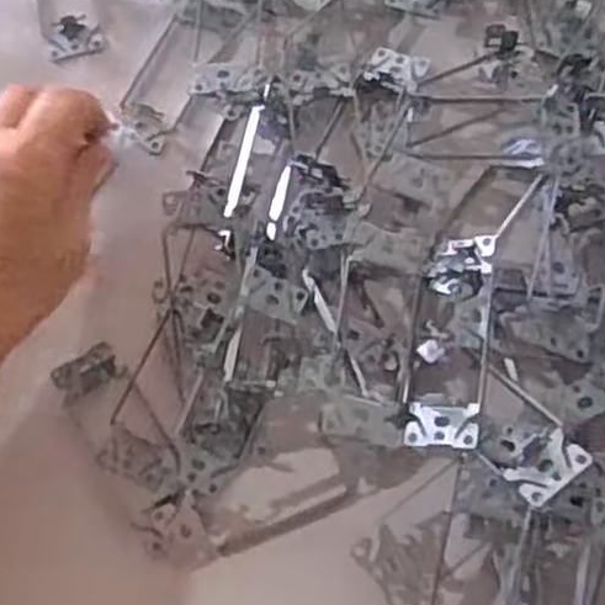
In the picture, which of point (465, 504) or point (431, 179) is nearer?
point (465, 504)

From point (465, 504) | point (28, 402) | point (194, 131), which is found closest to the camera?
point (465, 504)

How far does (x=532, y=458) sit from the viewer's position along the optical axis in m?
0.389

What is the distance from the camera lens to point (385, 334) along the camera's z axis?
445 mm

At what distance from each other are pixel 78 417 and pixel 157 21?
24.5 cm

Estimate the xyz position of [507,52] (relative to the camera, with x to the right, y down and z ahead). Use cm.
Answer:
(11.4, -14.0, 49.8)

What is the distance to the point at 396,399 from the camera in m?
0.416

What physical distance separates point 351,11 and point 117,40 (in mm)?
141

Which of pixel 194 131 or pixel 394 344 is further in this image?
pixel 194 131

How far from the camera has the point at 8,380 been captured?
1.448 ft

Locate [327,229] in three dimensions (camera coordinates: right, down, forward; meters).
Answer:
(0.012, -0.037, 0.452)

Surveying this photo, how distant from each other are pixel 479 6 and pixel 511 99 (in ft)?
0.259

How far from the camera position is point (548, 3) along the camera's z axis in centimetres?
51.6

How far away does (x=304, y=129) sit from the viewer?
0.498 meters

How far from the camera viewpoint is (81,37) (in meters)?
0.519

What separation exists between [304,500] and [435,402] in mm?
78

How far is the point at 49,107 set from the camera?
397 mm

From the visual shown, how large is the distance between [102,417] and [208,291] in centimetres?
8.1

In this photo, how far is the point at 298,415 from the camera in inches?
17.12

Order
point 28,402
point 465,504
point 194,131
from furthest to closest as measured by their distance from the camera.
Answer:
point 194,131 > point 28,402 > point 465,504

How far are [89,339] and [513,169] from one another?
0.242 metres

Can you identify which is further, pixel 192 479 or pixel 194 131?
pixel 194 131

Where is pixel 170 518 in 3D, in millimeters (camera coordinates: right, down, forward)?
(-60, 97, 399)
